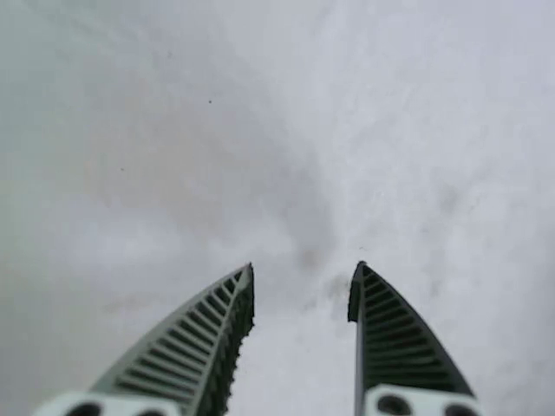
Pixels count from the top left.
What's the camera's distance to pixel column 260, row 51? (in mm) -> 122 millimetres
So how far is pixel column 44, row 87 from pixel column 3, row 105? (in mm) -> 15 millimetres
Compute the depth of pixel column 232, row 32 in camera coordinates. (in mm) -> 121 millimetres
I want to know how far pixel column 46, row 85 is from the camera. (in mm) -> 124 millimetres
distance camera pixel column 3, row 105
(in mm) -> 126 millimetres
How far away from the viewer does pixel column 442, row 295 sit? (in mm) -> 138 millimetres
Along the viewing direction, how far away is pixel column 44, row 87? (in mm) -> 124 millimetres
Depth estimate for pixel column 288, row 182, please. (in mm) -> 130 millimetres
